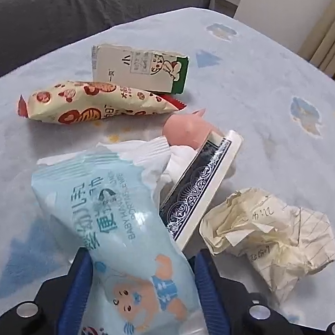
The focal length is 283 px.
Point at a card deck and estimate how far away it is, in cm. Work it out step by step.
Pixel: (201, 187)
Opposite edges: (182, 175), (215, 194)
Span in the image = √((215 − 182)² + (194 − 175)²) = 38 px
Actual span ≈ 2.1 cm
Distance from the camera = focal length × actual span / span in the image = 283 × 2.1 / 38 = 15.6 cm
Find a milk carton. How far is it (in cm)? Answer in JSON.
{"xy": [136, 67], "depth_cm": 22.2}
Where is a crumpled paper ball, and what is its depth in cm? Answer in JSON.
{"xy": [269, 237], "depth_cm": 15.2}
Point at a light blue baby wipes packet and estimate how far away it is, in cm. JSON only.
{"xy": [114, 237], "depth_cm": 11.3}
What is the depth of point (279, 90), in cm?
32.8
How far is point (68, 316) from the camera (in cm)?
7.8
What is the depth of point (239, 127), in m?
0.255
